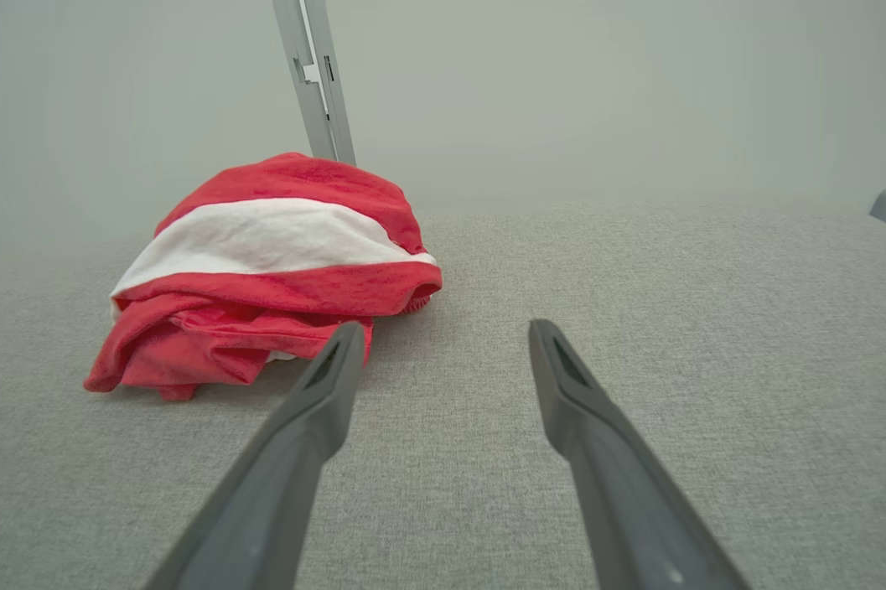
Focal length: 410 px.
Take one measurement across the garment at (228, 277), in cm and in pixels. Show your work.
Actual span ≈ 18.4 cm
Edges: (112, 308), (418, 229)
Span in pixels = √((418 - 112)² + (308 - 229)²) = 316 px
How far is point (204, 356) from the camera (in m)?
0.20
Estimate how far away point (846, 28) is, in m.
0.56
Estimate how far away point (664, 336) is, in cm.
24.4
